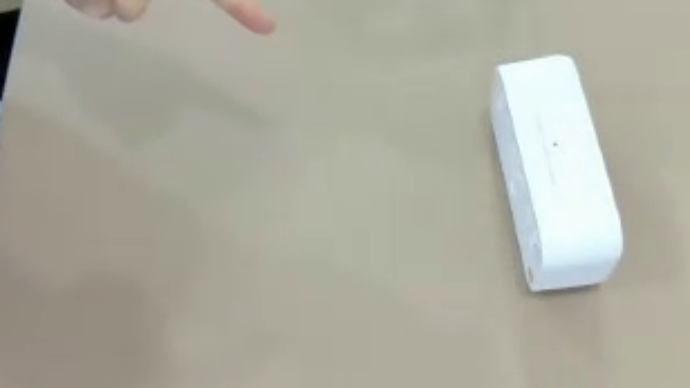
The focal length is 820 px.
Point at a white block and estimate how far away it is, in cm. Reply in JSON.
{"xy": [554, 169], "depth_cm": 44.6}
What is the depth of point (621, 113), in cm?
53.6
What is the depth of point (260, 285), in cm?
50.9
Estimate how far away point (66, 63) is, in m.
0.596
